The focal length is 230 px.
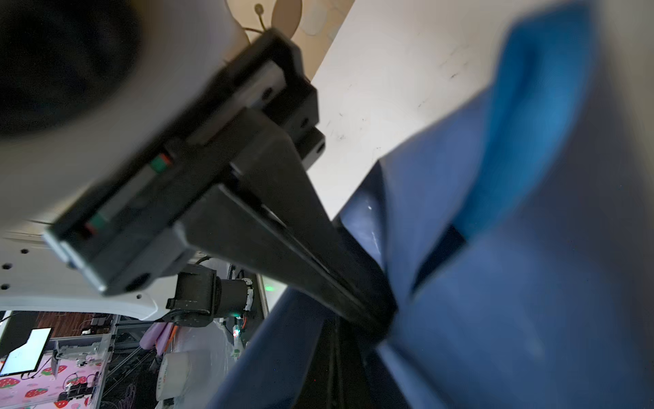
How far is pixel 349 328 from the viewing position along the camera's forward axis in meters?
0.085

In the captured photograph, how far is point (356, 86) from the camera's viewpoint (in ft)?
1.250

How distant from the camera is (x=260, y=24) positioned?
489 millimetres

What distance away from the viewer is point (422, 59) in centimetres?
29.1

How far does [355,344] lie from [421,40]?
34.4 cm

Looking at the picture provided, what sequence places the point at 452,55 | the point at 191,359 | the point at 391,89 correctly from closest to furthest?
the point at 452,55
the point at 391,89
the point at 191,359

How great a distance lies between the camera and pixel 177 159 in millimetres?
73

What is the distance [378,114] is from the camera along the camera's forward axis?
1.060 ft

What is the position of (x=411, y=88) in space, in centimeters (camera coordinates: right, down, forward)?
(10.0, -13.2, 29.1)

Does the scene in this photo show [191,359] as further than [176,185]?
Yes

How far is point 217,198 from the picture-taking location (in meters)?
0.071

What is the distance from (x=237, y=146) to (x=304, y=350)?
0.066 m

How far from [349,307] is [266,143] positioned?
2.42 inches

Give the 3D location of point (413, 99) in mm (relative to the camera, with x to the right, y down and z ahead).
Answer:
(100, -117, 285)

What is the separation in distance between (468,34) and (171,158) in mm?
310

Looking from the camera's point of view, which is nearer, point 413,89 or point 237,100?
point 237,100

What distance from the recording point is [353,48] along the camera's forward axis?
418mm
